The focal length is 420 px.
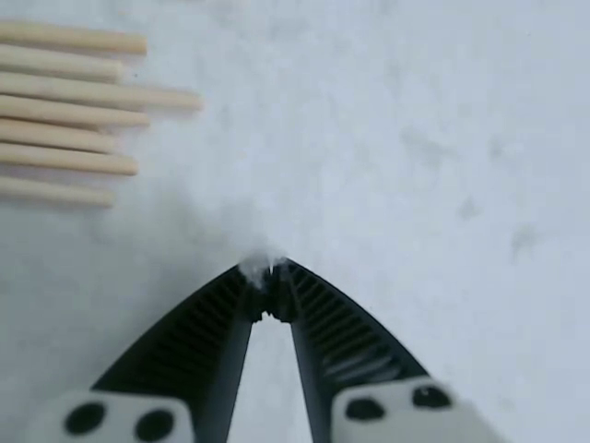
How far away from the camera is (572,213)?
176 millimetres

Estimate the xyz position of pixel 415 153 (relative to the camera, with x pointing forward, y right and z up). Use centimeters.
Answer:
(15.5, 4.6, 2.3)

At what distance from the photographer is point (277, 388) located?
0.458ft

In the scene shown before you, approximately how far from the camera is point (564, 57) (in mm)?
178

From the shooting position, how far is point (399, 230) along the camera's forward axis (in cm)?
15.1

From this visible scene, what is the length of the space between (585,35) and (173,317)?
206 millimetres

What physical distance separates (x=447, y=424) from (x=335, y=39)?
123 millimetres

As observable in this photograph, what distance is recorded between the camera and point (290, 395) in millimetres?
141

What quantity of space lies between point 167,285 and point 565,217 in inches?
6.31

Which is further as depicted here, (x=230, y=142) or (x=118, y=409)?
(x=230, y=142)

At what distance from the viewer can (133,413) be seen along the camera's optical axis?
7.5 centimetres

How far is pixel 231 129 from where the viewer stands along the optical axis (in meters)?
0.136

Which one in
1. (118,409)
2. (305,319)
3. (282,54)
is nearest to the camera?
(118,409)

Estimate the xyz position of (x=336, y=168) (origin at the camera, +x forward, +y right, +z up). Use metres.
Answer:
(0.146, 0.016, 0.016)

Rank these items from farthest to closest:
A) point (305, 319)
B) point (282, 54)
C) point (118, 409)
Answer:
point (282, 54)
point (305, 319)
point (118, 409)

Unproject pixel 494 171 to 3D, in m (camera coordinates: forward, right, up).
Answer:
(0.165, 0.080, 0.017)

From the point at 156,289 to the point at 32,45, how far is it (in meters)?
0.079

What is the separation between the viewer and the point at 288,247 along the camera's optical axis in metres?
0.140

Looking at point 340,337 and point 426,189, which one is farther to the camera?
point 426,189

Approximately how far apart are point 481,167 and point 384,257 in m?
0.054

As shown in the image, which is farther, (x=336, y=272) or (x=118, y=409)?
(x=336, y=272)

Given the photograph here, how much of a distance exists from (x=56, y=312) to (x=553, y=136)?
194 mm

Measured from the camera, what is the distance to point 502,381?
0.163 meters
